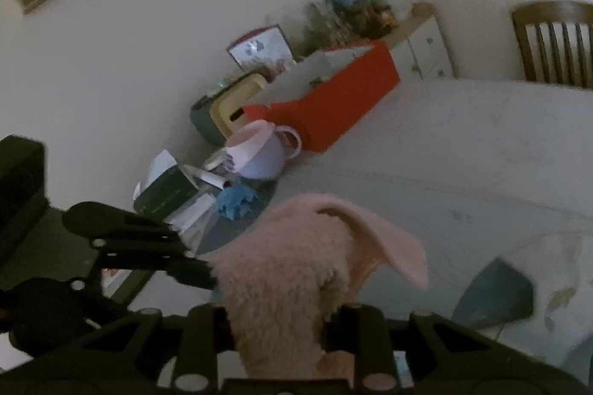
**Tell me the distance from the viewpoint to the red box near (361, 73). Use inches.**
I'd say 22.4 in.

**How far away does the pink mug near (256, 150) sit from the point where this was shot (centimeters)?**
I'd estimate 52.2 cm.

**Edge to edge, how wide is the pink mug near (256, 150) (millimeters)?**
121 mm or so.

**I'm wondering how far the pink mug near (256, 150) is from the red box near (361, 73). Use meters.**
Roughly 0.266 m.

